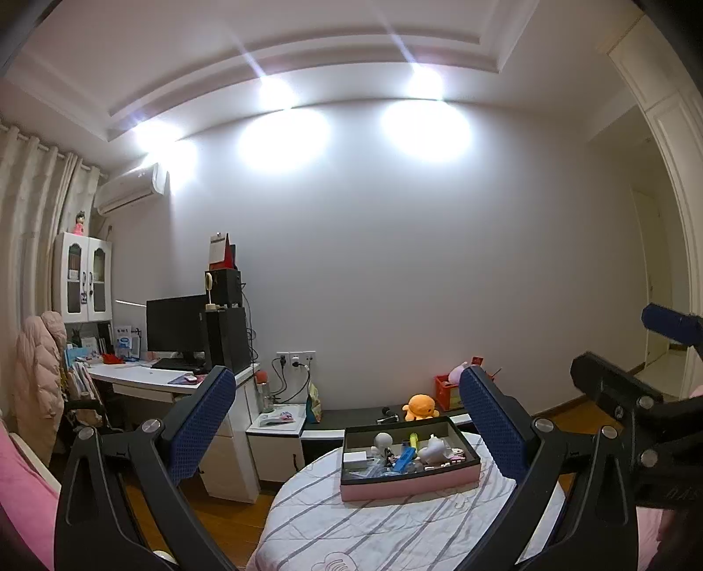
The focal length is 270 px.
The photo places pixel column 465, row 377 at a depth of 0.1 metres.
From the lens, the monitor @ column 176, row 330 is about 1.5 metres away.
The orange plush @ column 421, row 406 lies at roughly 1.3 metres from the camera.
The extra depth of the red box @ column 446, row 391 over pixel column 415, row 439 is 0.8 metres.
The camera is separated from the white block @ column 356, row 459 by 0.5 metres.
The straight-line distance between pixel column 415, row 439 and the white block @ column 356, row 459 is 0.2 metres.
